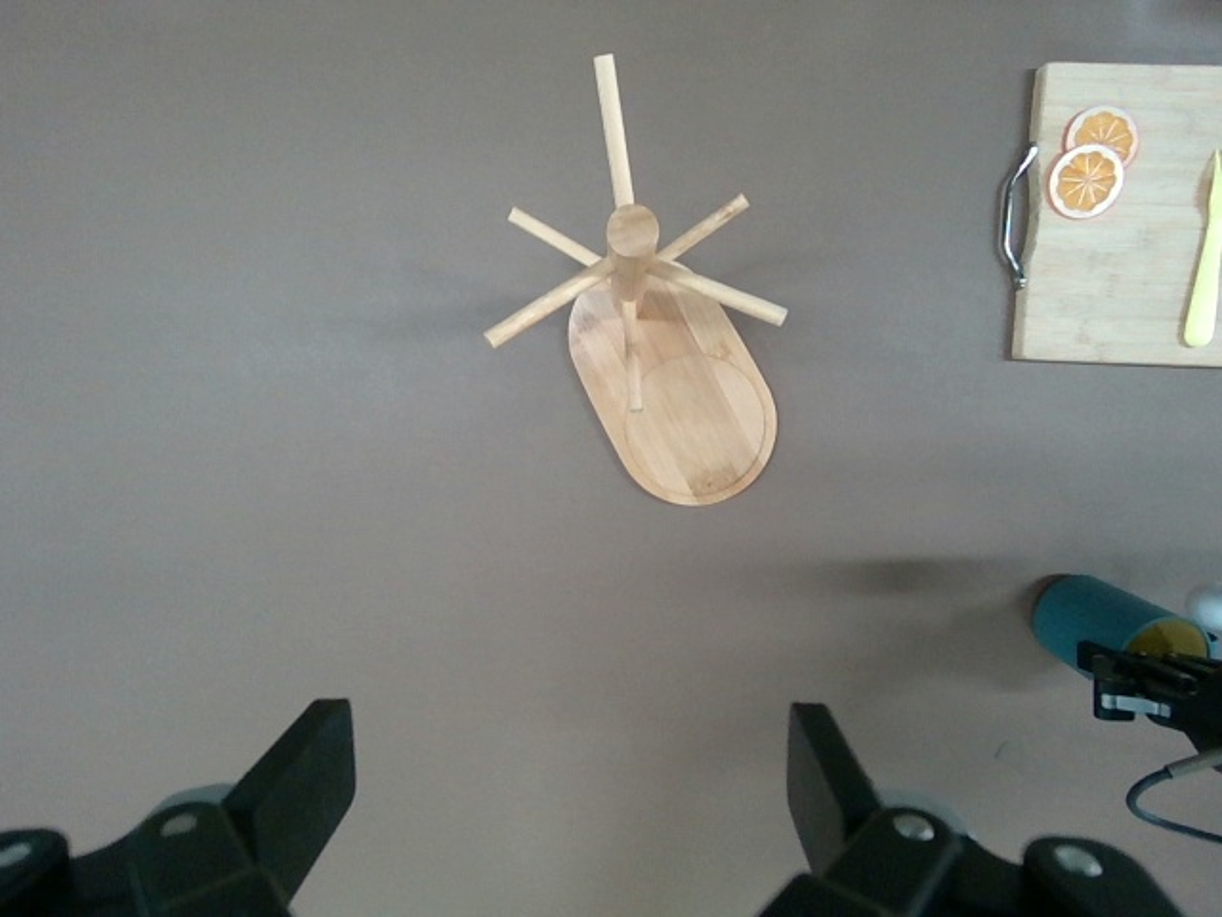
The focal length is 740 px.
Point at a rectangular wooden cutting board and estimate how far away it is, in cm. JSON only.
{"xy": [1110, 276], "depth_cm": 60.9}
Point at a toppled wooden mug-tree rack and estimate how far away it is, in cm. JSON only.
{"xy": [676, 390], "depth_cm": 62.4}
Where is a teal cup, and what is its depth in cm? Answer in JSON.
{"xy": [1079, 610], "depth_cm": 59.0}
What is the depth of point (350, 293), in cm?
62.6
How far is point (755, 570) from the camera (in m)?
0.650
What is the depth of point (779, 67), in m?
0.608
